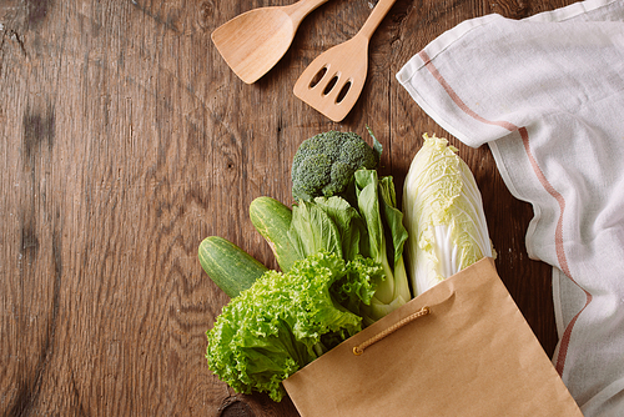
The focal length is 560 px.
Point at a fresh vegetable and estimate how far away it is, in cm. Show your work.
Pixel: (288, 321)
Endpoints: (215, 372), (373, 262)
Span in pixels = √((373 − 215)² + (372 − 262)²) = 193 px
Real span ≈ 18.9 cm
Depth = focal length × real span ÷ span in pixels = 560 × 18.9 ÷ 193 = 54.8 cm
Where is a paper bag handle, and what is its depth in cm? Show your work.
Pixel: (390, 330)
Endpoints: (353, 352), (428, 307)
Span in pixels = √((428 − 353)² + (352 − 307)²) = 87 px
Real span ≈ 8.3 cm
Depth = focal length × real span ÷ span in pixels = 560 × 8.3 ÷ 87 = 53.4 cm
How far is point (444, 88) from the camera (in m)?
0.704
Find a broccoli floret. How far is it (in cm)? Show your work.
Pixel: (330, 164)
Endpoints: (292, 184), (376, 140)
Span in pixels = √((376 − 292)² + (184 − 140)²) = 95 px
Real span ≈ 10.9 cm
Depth = focal length × real span ÷ span in pixels = 560 × 10.9 ÷ 95 = 64.3 cm
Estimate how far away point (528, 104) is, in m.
0.680
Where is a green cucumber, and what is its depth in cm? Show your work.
Pixel: (275, 229)
Endpoints: (261, 197), (291, 266)
Span in pixels = √((291 − 261)² + (266 − 197)²) = 75 px
Real span ≈ 8.7 cm
Depth = focal length × real span ÷ span in pixels = 560 × 8.7 ÷ 75 = 65.0 cm
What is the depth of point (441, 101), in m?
0.702
